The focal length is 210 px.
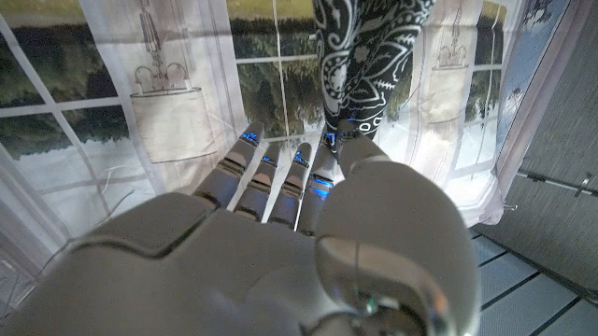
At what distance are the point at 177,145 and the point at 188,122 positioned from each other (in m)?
0.044

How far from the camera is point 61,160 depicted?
1.127 feet

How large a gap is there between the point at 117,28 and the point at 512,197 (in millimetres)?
2142

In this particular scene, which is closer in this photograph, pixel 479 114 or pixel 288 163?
pixel 288 163

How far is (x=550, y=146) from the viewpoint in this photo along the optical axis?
1.245m

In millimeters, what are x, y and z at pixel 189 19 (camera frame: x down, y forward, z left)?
(-214, 308, 169)

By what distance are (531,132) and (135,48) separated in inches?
44.12

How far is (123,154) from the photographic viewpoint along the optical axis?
0.360 m

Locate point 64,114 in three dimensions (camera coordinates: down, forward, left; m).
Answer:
(-0.087, 0.319, 0.365)

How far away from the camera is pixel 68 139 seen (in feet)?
1.098

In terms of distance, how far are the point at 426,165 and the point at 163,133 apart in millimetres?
577

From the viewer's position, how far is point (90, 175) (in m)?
0.363

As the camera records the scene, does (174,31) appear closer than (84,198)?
Yes

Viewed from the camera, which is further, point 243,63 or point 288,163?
point 288,163

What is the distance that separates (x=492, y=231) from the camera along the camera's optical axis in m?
1.641

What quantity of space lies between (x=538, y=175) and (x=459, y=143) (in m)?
1.356

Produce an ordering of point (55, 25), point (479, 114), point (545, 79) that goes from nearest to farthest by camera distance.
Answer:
point (55, 25) < point (479, 114) < point (545, 79)

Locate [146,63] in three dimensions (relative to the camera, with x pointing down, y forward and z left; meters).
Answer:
(-0.159, 0.319, 0.241)

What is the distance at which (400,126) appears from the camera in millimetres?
449

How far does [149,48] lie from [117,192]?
9.58 inches

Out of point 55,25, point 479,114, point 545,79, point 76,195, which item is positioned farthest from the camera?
point 545,79

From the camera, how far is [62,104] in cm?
31.3

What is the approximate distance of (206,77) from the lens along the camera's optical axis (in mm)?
342
